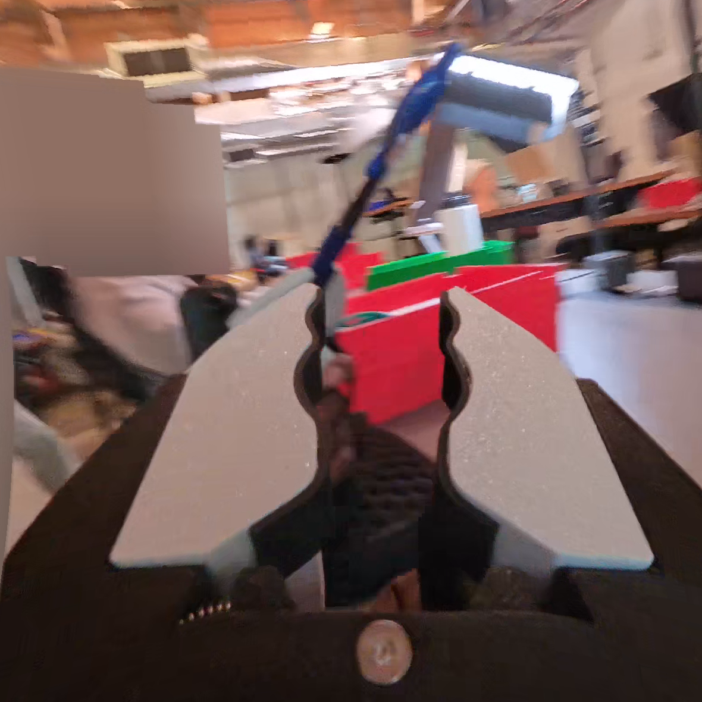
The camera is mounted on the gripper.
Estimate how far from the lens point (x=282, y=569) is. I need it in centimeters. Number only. 7.5
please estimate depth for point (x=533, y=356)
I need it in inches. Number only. 3.8
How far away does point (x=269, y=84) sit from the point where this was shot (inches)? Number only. 188.6
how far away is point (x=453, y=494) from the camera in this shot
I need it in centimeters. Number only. 7.2
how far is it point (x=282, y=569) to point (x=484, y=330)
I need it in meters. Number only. 0.063
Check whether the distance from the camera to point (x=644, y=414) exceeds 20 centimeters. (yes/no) Yes
